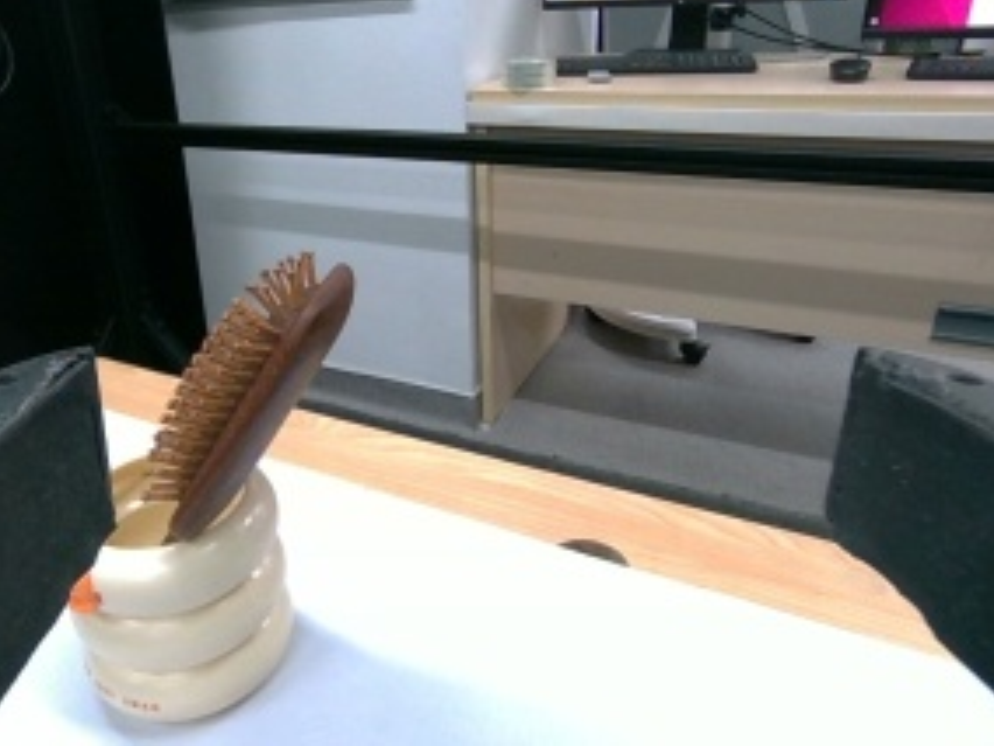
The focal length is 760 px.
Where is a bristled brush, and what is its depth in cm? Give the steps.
Pixel: (257, 362)
Edges: (169, 498), (314, 271)
Apparent size = sqrt((314 - 169)**2 + (498 - 271)**2) = 269 px
True size ~ 10.9 cm
Depth = focal length * true size / apparent size = 760 * 10.9 / 269 = 30.8 cm
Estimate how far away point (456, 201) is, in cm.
153.0
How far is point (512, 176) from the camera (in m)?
1.481
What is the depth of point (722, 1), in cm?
151.5
